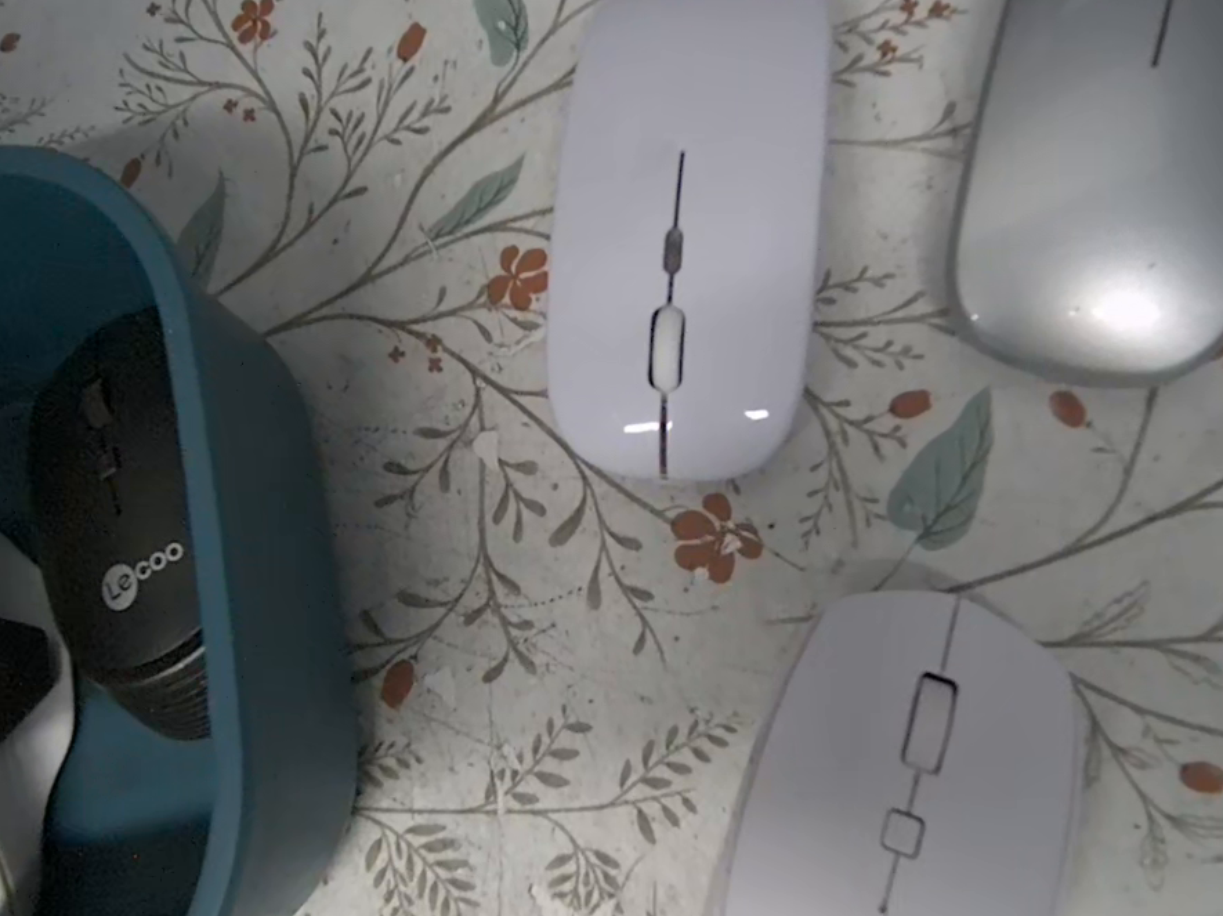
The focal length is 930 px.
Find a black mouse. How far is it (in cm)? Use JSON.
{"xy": [102, 440], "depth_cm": 20.3}
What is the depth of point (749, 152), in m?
0.192
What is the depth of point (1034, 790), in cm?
16.4
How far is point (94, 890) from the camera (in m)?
0.224
